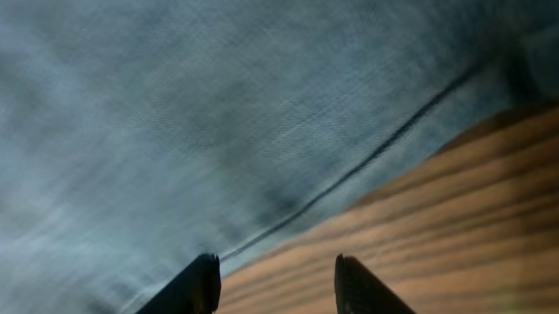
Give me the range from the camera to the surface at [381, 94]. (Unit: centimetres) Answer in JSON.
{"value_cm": 7.6}
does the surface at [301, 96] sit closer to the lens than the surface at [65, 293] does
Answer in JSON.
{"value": true}
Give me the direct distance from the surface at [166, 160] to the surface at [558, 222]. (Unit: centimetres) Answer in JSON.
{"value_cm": 11.0}
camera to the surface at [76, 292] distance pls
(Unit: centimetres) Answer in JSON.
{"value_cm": 17.7}
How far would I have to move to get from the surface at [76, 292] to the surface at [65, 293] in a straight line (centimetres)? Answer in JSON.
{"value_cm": 0.9}
